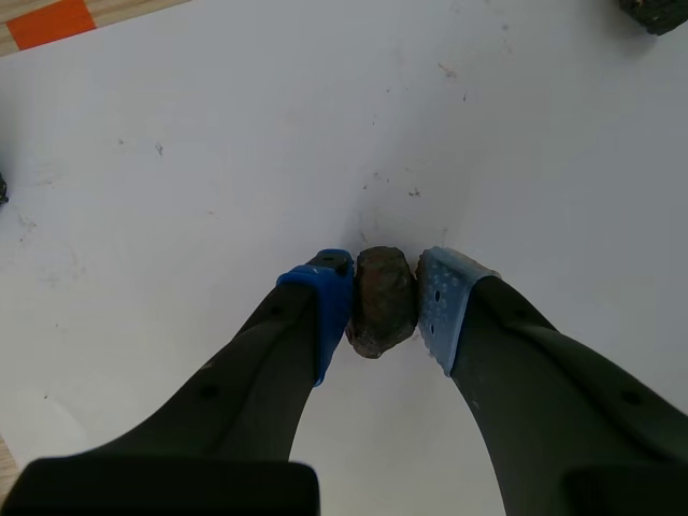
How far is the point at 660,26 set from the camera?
0.318ft

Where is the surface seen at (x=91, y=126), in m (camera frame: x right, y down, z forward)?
(-0.066, -0.036, 0.107)

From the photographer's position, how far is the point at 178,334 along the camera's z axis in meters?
0.125

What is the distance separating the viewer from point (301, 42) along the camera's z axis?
0.103 meters

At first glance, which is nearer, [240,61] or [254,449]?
[254,449]

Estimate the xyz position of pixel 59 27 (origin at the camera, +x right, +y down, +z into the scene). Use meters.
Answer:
(-0.069, -0.057, 0.101)

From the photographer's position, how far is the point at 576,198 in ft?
0.377

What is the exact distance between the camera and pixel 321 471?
14.1 centimetres

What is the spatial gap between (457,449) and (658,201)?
96 mm

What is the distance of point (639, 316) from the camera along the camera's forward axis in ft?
0.413

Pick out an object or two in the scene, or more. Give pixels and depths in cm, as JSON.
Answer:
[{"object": "white paper sheet", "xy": [214, 161], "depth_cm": 11.1}, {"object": "brown-grey mineral", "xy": [382, 310], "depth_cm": 11.9}]

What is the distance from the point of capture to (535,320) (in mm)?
94

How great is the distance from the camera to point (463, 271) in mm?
109

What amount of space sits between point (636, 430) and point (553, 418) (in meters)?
0.016

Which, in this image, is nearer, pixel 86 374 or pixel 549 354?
pixel 549 354

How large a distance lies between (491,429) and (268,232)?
7.6 centimetres

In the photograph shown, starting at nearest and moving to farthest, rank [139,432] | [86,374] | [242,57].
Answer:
[139,432], [242,57], [86,374]

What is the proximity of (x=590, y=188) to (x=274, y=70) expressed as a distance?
89 millimetres
